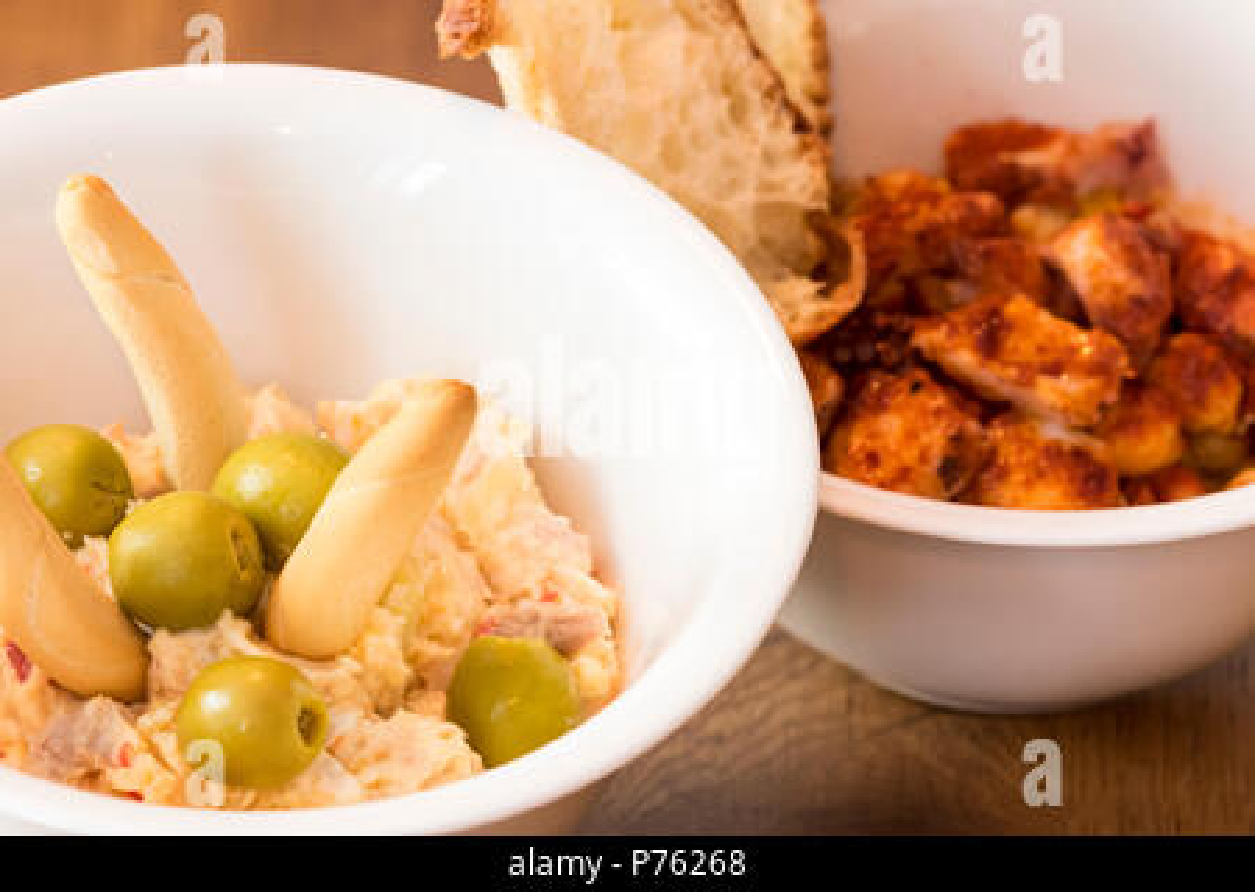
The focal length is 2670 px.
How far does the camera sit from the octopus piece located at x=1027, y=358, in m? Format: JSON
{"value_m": 0.446}

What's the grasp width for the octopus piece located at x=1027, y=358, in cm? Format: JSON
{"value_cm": 1.6}

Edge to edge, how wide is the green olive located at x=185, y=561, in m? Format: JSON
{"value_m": 0.018}

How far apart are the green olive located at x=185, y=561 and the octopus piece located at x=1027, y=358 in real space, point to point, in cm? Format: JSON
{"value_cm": 15.7}

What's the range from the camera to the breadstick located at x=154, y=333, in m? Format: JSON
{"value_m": 0.376}

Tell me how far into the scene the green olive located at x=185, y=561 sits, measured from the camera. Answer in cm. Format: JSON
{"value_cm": 35.6}

